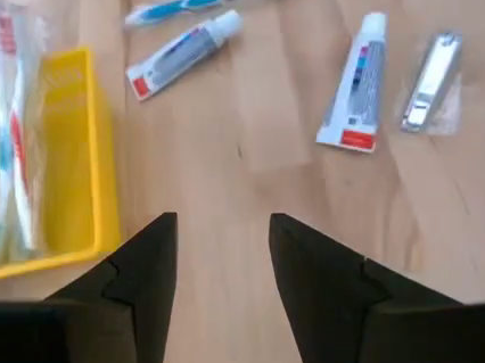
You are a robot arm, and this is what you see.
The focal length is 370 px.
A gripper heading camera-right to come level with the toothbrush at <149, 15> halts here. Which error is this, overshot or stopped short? Overshot
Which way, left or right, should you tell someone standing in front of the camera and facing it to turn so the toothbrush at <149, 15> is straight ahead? Right
